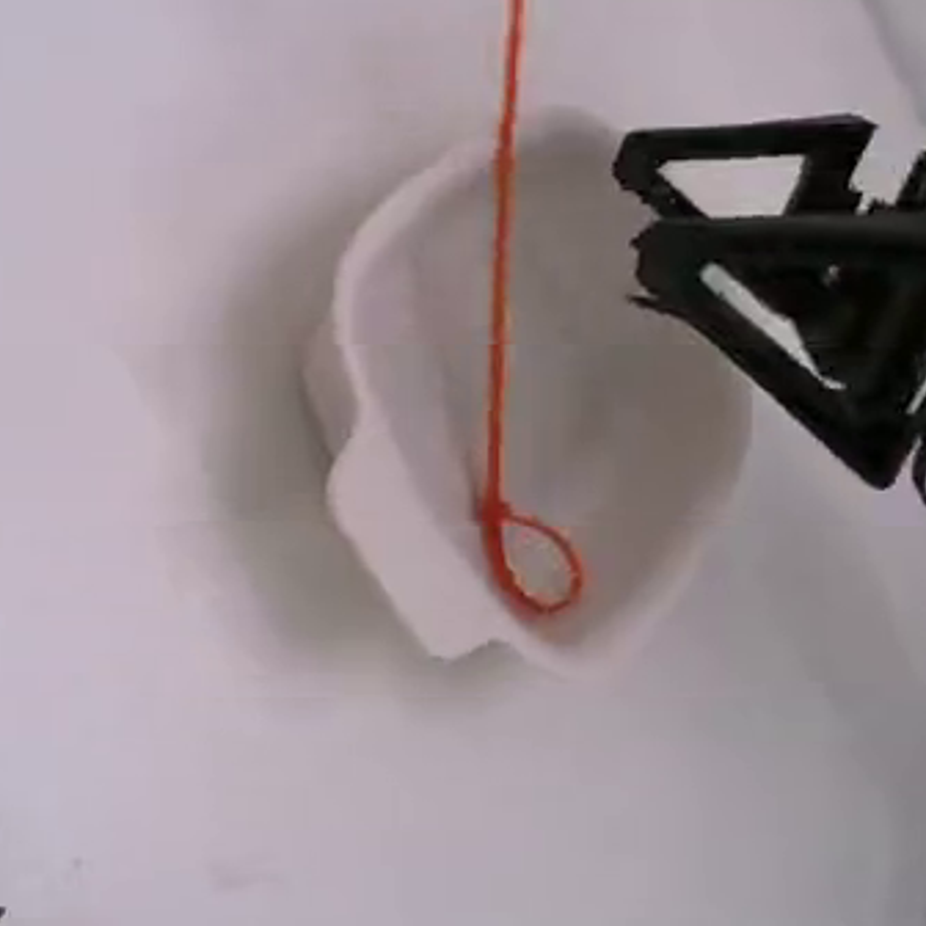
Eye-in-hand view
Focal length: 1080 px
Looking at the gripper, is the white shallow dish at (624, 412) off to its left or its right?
I'm going with right.
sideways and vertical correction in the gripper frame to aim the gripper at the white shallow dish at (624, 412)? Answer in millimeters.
Go 59 millimeters right and 96 millimeters down.
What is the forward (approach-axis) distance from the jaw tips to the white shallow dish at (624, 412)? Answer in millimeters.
That'd be 301 millimeters.
